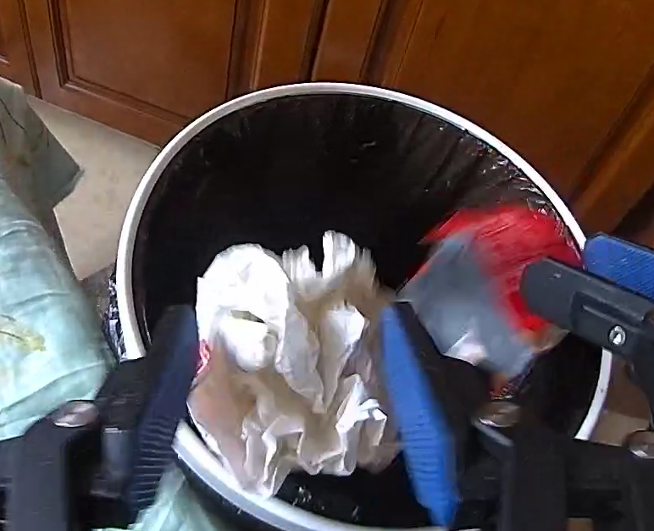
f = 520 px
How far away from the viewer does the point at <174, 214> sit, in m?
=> 0.198 m
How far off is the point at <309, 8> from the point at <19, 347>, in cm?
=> 45.7 cm
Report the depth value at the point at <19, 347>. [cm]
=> 16.2 cm
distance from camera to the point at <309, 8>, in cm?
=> 49.6 cm
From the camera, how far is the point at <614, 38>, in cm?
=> 42.6 cm
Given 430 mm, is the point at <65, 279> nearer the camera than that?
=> Yep
